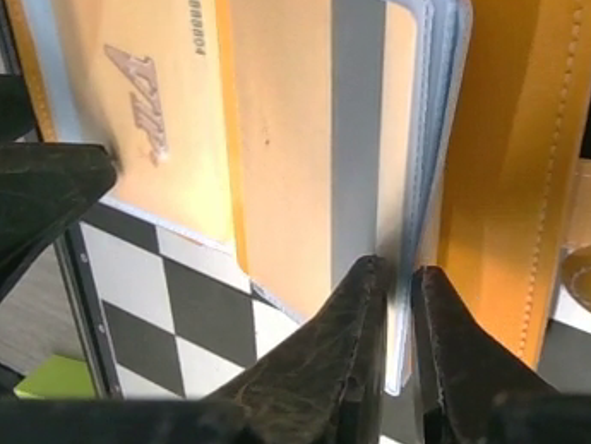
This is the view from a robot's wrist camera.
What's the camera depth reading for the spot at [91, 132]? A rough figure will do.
216 millimetres
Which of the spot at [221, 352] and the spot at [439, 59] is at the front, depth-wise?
the spot at [439, 59]
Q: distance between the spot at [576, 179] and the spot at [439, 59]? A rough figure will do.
39 millimetres
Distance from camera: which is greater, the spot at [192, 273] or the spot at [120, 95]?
the spot at [192, 273]
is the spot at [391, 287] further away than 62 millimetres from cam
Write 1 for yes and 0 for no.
1
